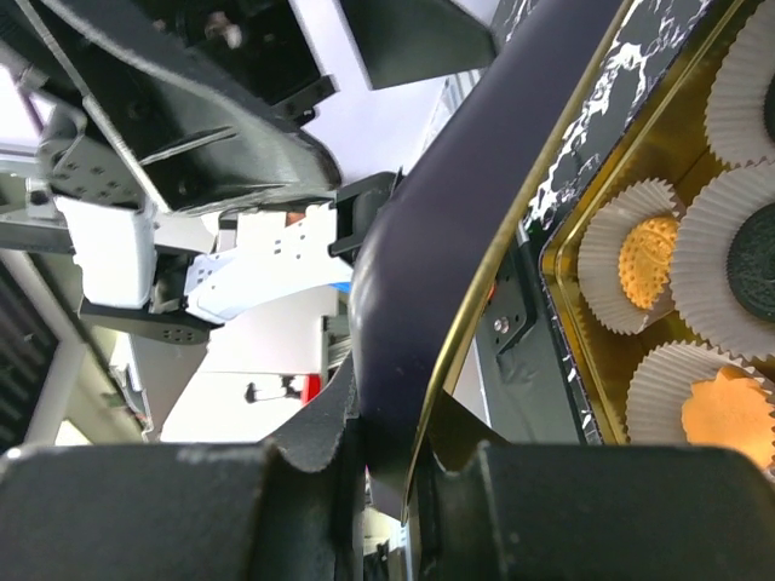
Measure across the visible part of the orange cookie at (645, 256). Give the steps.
Actual span ~ 4.7 cm
Endpoints: (635, 305), (653, 218)
Apparent span = sqrt((653 - 635)**2 + (305 - 218)**2) = 89 px
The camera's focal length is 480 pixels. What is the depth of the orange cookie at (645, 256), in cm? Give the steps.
Distance = focal length * actual span / apparent span = 480 * 4.7 / 89 = 25.3 cm
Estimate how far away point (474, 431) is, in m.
0.08
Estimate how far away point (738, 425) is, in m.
0.18
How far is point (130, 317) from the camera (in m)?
0.46
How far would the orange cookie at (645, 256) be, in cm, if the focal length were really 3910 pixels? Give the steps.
Distance = focal length * actual span / apparent span = 3910 * 4.7 / 89 = 206.5 cm
